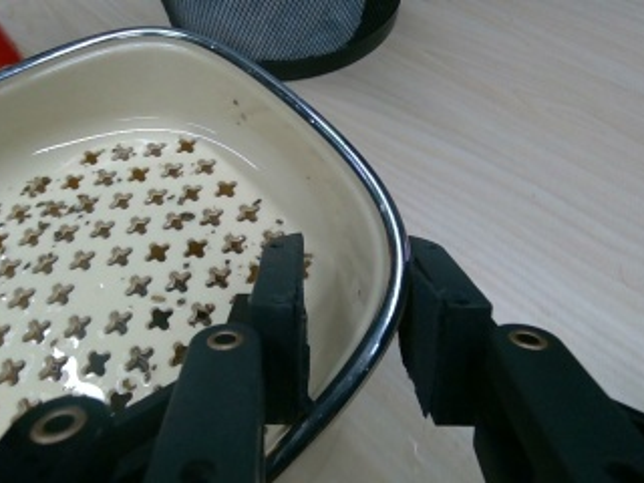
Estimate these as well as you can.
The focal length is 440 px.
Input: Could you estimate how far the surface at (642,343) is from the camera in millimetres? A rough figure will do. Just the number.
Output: 207
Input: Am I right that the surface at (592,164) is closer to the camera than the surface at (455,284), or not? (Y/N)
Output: N
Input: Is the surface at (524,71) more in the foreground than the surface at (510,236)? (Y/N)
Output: N
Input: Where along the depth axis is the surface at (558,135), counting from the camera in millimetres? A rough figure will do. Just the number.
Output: 279
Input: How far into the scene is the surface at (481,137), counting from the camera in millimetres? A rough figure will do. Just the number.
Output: 281
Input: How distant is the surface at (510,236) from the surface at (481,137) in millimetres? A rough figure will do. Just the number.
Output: 75
